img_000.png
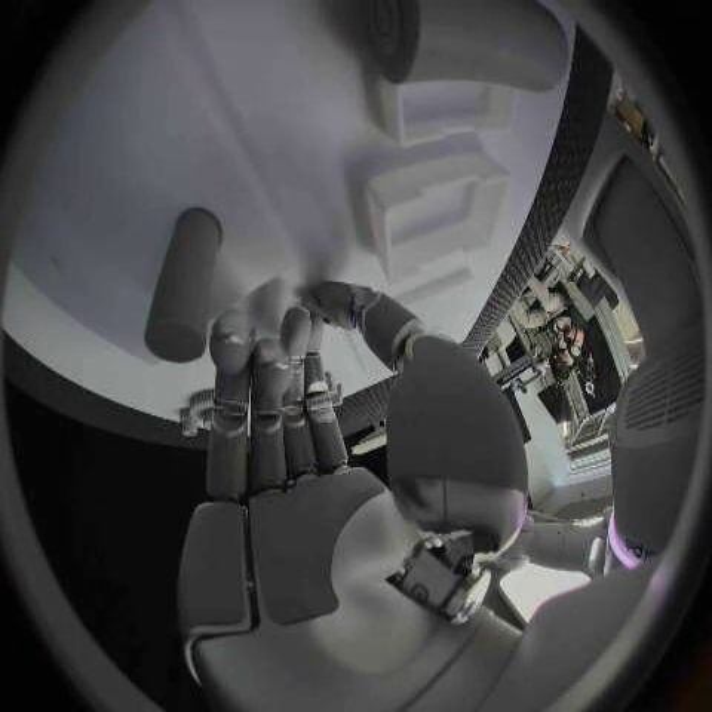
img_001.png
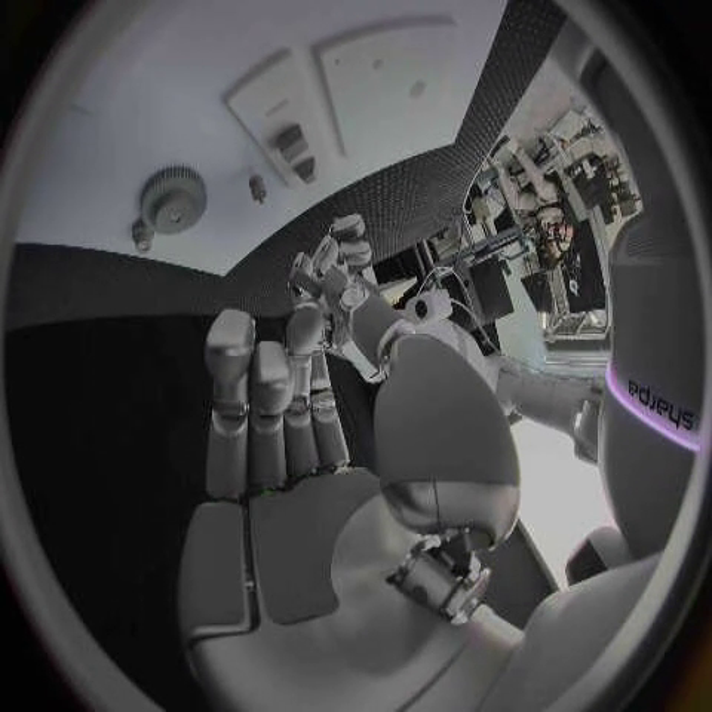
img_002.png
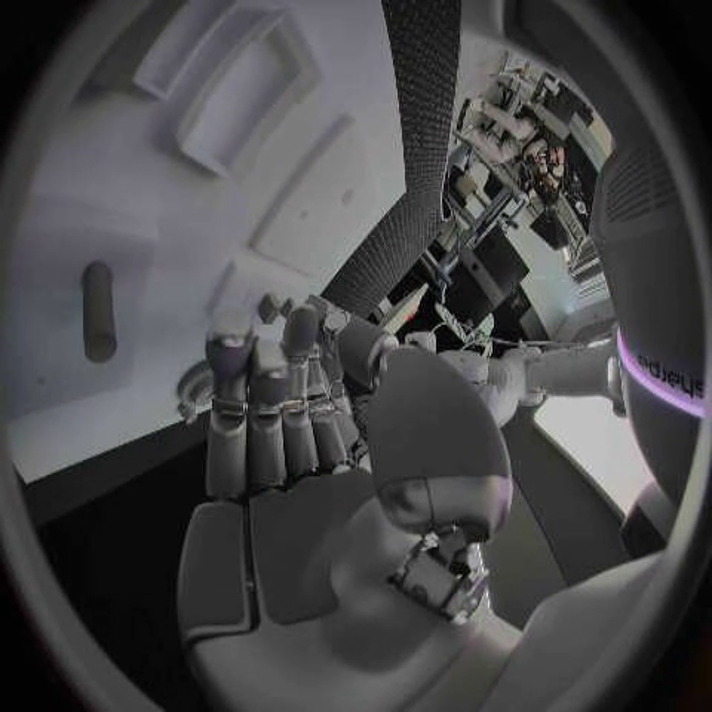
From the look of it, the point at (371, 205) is 212 mm from the camera.
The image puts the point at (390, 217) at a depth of 278 mm.
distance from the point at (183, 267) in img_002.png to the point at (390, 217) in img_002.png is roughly 279 mm
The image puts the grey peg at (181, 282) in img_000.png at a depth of 38 mm.
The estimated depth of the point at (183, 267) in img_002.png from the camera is 101 mm.
